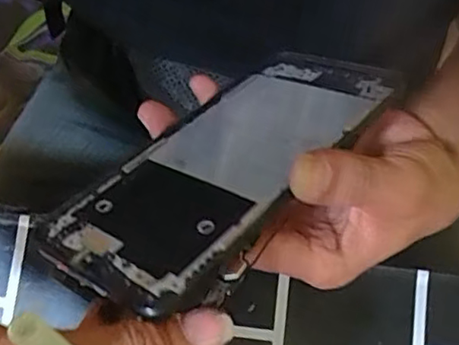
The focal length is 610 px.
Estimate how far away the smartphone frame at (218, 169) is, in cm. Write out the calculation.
Endpoints: (88, 286), (392, 71)
Actual size ≈ 15.2 cm
Size in the image = √((392 − 88)² + (286 − 71)²) = 372 px
Depth = focal length × actual size ÷ size in the image = 610 × 15.2 ÷ 372 = 24.9 cm
